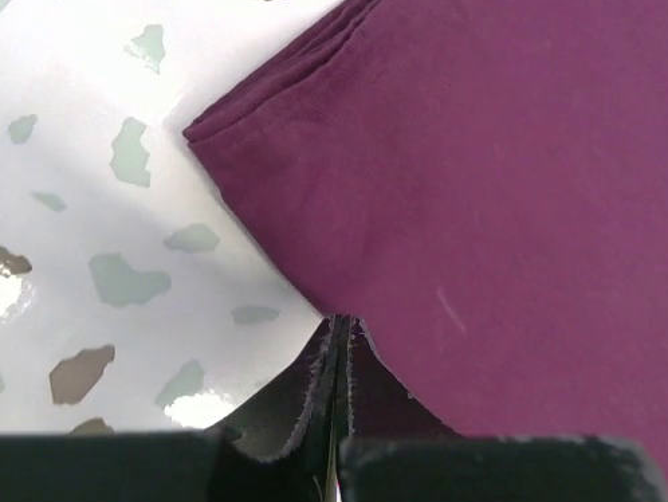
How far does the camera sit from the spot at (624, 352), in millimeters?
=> 219 millimeters or so.
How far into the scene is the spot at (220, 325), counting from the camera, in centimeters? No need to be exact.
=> 17 centimeters.
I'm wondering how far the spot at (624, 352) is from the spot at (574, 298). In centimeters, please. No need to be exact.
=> I'd say 4 centimeters.
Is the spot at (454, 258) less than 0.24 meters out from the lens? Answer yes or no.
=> yes
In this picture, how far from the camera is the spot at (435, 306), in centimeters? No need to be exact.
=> 19 centimeters or so.
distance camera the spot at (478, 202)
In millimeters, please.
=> 185 millimeters.
